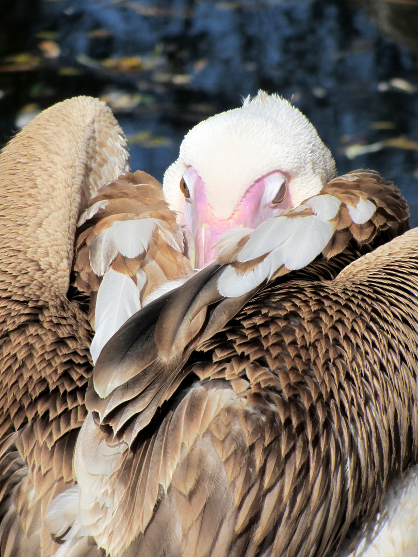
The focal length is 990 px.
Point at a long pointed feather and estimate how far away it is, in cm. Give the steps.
Position in the image: (112, 308)
Edge pixels: (93, 361), (125, 274)
Apparent span = sqrt((125 - 93)^2 + (361 - 274)^2) = 93 px
Real span: about 7.5 cm
Depth = focal length * real span / apparent span = 990 * 7.5 / 93 = 79.8 cm
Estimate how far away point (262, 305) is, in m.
0.778
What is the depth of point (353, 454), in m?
0.746
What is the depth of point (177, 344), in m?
0.731
